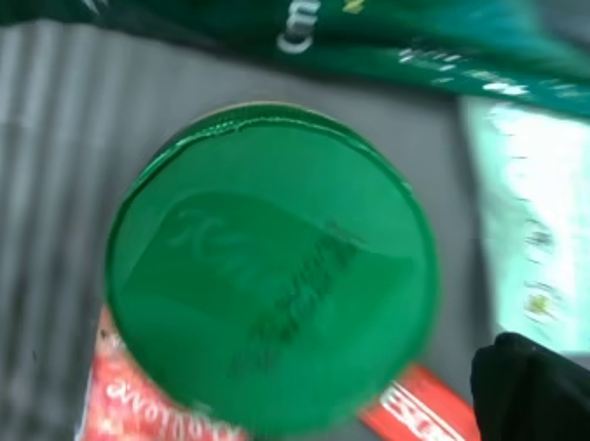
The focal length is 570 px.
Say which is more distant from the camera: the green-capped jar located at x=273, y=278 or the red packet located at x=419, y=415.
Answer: red packet
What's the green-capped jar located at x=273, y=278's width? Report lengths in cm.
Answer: 6.4
